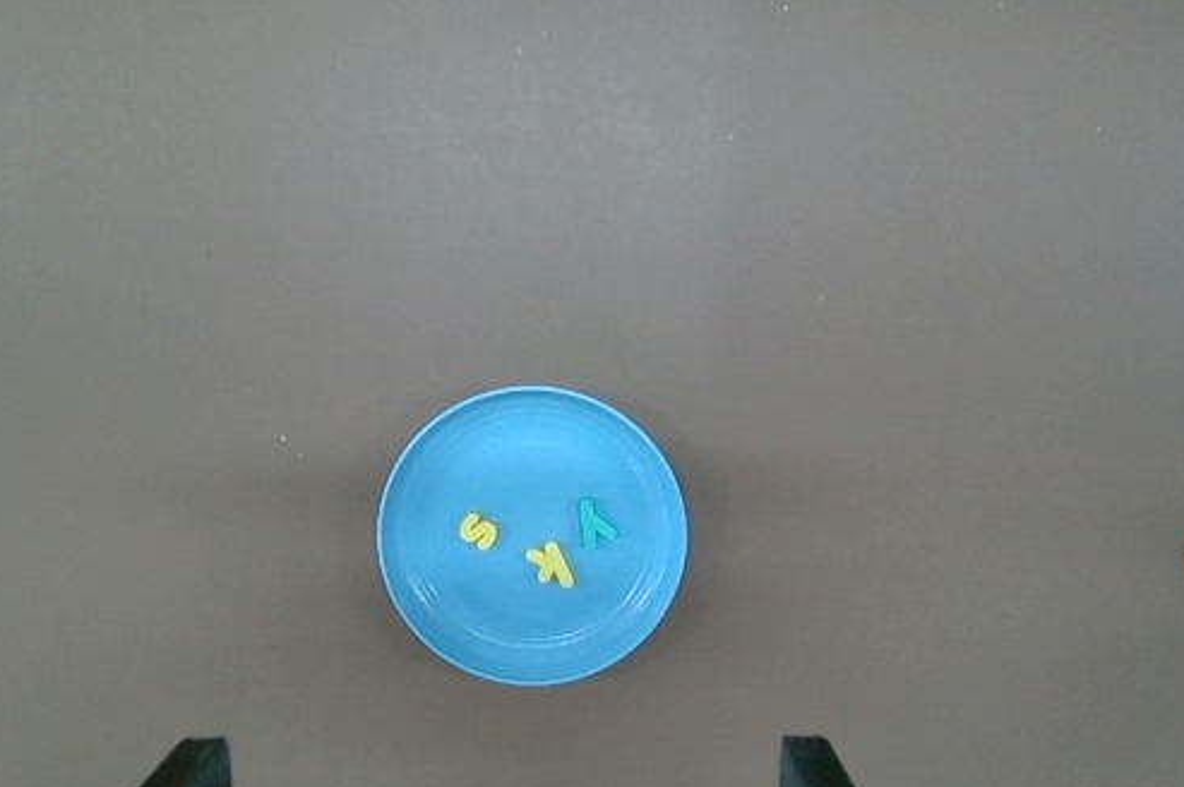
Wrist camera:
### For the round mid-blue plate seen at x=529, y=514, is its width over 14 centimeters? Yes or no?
yes

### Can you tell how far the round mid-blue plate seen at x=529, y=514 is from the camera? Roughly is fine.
~61 centimeters

